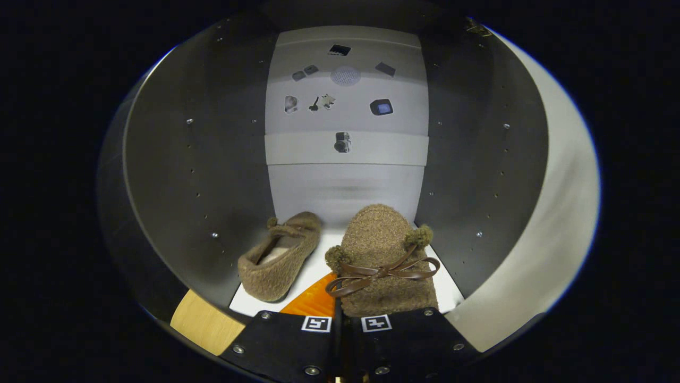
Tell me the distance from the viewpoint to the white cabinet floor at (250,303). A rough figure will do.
Approximately 18 cm.
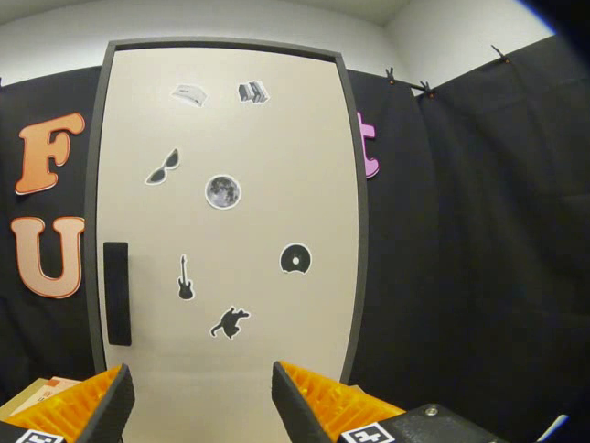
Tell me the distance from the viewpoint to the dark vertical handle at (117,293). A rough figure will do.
Approximately 28 cm.
